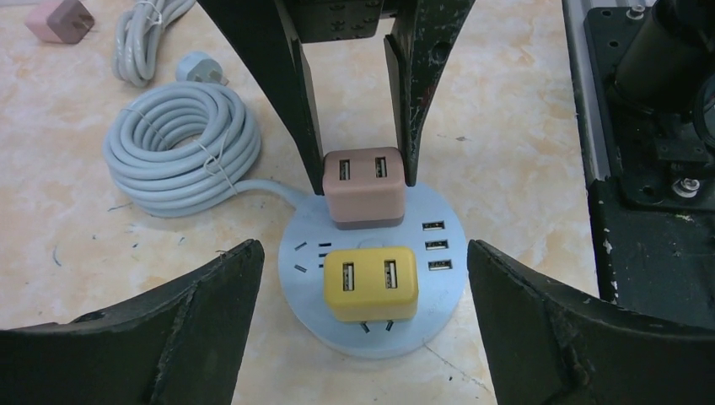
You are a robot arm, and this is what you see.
Seen from the wrist camera, the pink plug @ (61, 20) is offset from the fingertips by 310 mm left.
Only counting the approach direction, the pink plug @ (61, 20) is forward of the fingertip plane by 298 mm.
